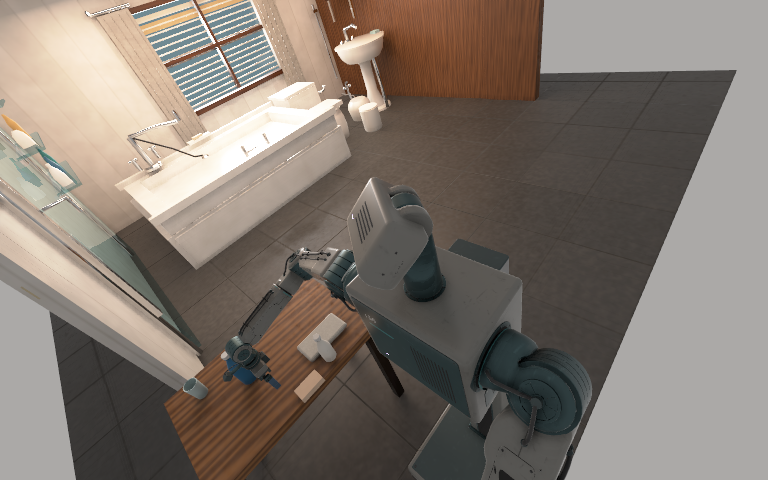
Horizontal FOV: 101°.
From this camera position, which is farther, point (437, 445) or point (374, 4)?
point (374, 4)

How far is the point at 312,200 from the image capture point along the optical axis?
3888 millimetres

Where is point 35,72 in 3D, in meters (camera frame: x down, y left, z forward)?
(-1.904, 3.961, 3.667)

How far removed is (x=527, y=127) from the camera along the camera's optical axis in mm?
3833

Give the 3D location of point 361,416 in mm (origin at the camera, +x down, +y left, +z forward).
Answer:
(1041, 133, 1903)

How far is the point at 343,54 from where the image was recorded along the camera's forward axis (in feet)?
16.011

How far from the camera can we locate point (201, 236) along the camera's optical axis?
3.361 m

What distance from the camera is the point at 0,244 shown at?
1214 millimetres

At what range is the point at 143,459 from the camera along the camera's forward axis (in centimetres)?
205.7

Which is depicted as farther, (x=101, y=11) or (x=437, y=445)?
(x=101, y=11)

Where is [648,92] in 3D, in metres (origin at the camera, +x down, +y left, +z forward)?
(-1.694, -3.037, 3.705)

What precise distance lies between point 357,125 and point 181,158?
102.05 inches

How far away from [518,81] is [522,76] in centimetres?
8.1

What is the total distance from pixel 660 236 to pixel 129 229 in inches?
239.18

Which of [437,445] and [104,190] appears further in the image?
[104,190]

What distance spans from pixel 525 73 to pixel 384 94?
2183 millimetres

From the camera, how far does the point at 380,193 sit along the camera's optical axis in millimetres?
481

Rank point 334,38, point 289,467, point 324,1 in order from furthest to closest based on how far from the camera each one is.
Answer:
point 334,38
point 324,1
point 289,467

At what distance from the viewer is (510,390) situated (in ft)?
1.587

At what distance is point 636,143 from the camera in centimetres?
309.0

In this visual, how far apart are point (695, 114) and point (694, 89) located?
597 mm

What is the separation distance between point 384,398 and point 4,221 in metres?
2.050

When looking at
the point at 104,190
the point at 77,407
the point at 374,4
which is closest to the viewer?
the point at 77,407
